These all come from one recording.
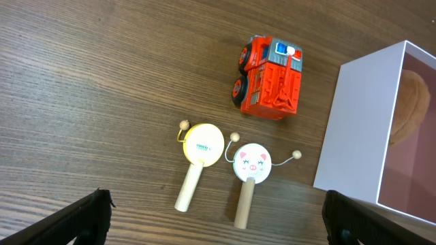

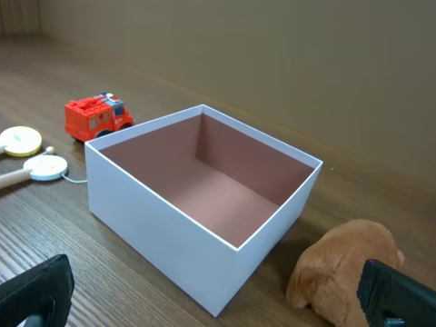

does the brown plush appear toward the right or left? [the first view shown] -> right
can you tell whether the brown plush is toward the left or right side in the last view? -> right
